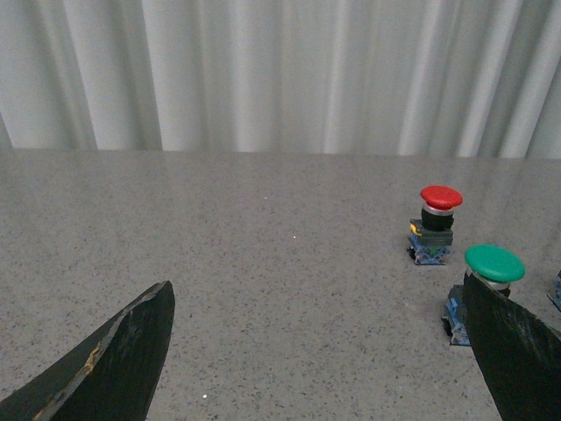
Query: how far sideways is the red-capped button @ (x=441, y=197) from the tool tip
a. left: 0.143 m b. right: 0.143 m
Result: b. right: 0.143 m
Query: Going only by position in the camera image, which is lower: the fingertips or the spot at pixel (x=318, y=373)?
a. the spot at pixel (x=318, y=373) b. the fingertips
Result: a. the spot at pixel (x=318, y=373)
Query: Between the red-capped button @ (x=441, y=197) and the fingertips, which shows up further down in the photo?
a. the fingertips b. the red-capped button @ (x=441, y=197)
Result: a. the fingertips
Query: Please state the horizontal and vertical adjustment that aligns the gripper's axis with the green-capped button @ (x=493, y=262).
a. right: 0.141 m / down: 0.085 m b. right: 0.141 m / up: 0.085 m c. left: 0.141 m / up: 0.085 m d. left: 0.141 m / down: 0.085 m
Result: a. right: 0.141 m / down: 0.085 m
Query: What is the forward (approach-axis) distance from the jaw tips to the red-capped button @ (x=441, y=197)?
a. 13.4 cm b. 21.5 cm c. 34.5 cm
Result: b. 21.5 cm
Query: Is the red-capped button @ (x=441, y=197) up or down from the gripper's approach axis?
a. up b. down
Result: b. down
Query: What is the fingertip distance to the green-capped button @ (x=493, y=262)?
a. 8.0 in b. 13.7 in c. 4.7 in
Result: a. 8.0 in
